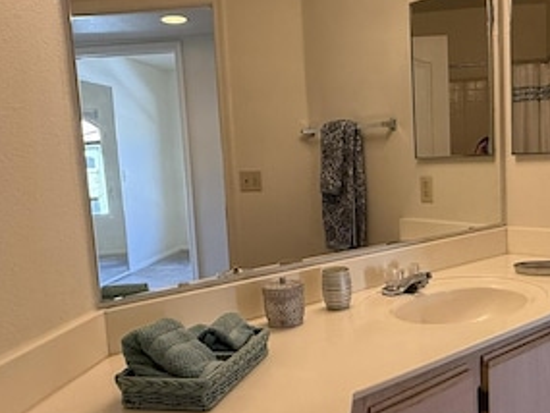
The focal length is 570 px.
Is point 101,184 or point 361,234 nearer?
point 101,184

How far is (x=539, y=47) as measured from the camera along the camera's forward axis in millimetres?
1943

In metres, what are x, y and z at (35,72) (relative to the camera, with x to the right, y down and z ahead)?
(-0.44, -0.25, 1.16)

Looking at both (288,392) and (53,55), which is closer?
(288,392)

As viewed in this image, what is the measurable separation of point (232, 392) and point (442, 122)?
129cm

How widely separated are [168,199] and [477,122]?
1.21 m

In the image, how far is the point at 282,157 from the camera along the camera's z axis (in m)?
1.58

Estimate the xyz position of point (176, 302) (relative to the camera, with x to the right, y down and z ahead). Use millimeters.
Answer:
(-225, 231, 1401)

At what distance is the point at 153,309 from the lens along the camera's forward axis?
53.9 inches

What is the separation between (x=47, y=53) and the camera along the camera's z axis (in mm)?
1205

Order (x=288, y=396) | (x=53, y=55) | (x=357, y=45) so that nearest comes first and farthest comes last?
(x=288, y=396) → (x=53, y=55) → (x=357, y=45)

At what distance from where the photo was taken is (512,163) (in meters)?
2.09

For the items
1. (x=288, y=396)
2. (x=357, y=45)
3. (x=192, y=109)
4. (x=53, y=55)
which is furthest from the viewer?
(x=357, y=45)

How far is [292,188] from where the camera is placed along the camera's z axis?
1.60 meters

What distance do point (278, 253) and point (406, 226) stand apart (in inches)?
19.8

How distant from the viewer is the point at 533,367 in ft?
4.43

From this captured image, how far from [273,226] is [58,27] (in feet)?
2.26

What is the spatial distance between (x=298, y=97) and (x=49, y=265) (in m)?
0.77

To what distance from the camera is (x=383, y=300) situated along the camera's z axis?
1.62m

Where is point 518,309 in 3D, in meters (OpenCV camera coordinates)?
(0.67, 0.28, 1.47)

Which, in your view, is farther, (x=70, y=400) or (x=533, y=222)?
(x=533, y=222)

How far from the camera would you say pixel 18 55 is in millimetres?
1117

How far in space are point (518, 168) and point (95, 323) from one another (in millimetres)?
1577
